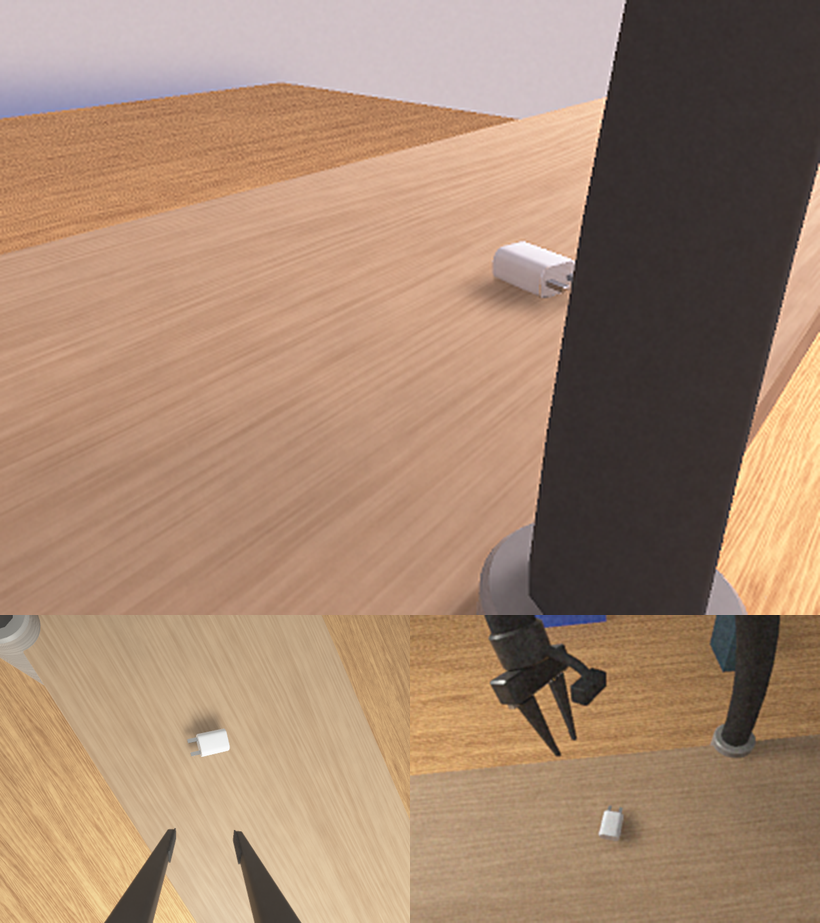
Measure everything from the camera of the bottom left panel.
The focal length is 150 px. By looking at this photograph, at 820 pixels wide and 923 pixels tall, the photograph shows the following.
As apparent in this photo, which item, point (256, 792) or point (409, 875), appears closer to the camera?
point (256, 792)

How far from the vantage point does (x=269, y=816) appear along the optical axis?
294 mm

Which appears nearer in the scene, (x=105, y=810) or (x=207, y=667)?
(x=207, y=667)

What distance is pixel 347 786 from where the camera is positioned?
12.91 inches

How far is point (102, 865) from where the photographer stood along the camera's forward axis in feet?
3.003

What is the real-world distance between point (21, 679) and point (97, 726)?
110.5cm

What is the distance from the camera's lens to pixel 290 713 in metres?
0.301

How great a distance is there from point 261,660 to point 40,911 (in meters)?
1.531

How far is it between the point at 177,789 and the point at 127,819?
2.771 feet

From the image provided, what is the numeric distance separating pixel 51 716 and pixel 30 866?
838 mm

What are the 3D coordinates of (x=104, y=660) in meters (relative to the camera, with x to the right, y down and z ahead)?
(-0.156, -0.167, 0.240)

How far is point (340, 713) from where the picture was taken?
12.74 inches

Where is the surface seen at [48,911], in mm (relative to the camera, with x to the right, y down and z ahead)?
(-877, 794, 866)

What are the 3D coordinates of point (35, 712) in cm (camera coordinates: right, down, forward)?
(-93.1, -30.8, 85.0)

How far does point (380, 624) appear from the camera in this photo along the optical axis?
1303 mm

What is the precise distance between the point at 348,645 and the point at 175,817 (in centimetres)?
188.3

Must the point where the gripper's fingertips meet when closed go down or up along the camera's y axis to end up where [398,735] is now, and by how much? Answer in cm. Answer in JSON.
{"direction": "up", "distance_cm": 33.3}

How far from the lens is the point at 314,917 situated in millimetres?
314

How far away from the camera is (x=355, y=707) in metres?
0.331

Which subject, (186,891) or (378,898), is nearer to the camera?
(186,891)

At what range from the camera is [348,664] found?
124.2cm

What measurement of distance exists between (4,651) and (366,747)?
65.1 centimetres

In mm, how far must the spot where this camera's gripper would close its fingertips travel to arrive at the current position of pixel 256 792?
204

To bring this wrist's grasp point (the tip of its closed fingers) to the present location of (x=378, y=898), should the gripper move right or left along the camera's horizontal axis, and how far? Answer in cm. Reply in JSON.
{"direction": "right", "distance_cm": 38.7}

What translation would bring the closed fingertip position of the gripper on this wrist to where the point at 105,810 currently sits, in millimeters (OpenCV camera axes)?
(-591, 199, 808)

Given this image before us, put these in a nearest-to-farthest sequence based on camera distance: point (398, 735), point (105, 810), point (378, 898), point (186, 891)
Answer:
point (186, 891) < point (378, 898) < point (105, 810) < point (398, 735)

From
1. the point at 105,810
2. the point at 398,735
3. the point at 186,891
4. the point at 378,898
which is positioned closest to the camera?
the point at 186,891
